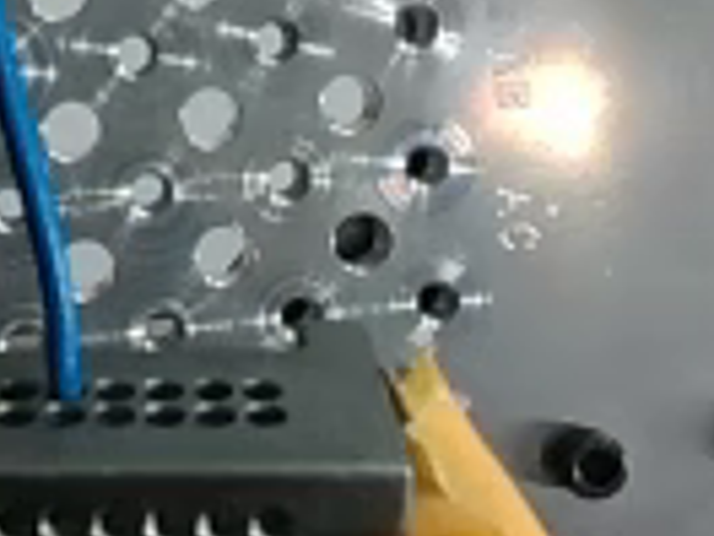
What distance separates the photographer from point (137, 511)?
111 mm

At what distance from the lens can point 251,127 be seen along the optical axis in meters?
0.231

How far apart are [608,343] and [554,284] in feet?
0.039

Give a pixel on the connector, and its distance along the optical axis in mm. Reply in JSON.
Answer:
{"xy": [116, 462], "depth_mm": 111}

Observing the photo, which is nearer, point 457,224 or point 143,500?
point 143,500

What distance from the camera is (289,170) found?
23.4 cm

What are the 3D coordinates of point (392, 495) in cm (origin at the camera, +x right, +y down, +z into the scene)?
(0.2, 1.5, 11.4)

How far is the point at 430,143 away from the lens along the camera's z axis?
237mm

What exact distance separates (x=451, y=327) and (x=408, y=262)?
11mm

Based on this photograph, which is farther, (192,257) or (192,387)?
(192,257)

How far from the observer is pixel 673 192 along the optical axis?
0.245 meters

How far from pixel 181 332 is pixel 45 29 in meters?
0.048

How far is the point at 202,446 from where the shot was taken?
0.114 meters

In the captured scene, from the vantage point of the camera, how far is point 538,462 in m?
0.247

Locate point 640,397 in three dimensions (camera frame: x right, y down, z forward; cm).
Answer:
(4.0, 1.9, 24.8)

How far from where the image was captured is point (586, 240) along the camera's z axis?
0.799 ft

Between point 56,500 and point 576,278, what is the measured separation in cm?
14.4
